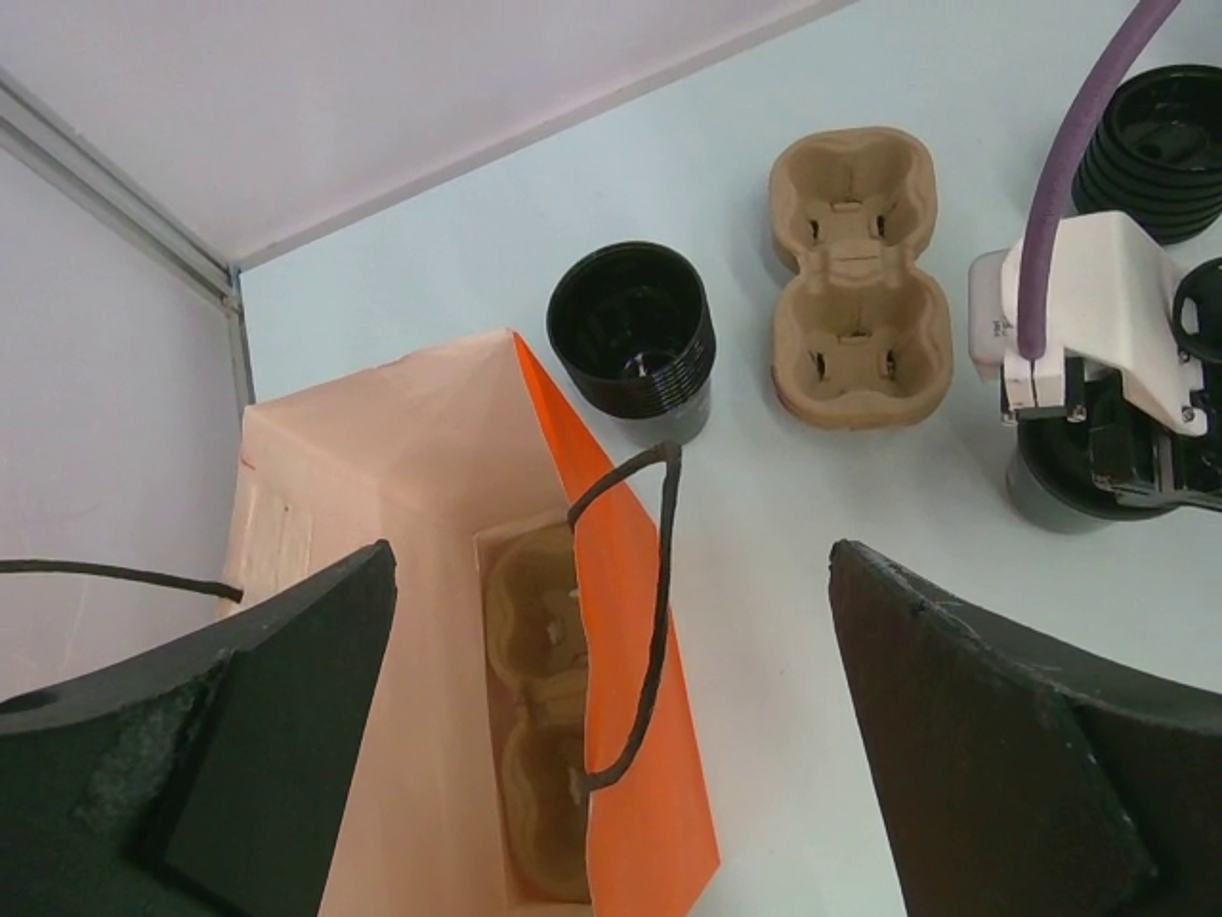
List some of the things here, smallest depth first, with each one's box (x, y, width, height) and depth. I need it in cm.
1. orange paper bag: [227, 331, 491, 586]; 35.6 cm
2. black plastic cup: [1073, 65, 149, 180]; 45.5 cm
3. brown cardboard cup carrier: [485, 523, 105, 379]; 45.9 cm
4. black plastic cup: [546, 241, 170, 202]; 47.2 cm
5. brown cardboard cup carrier: [769, 128, 184, 302]; 49.8 cm

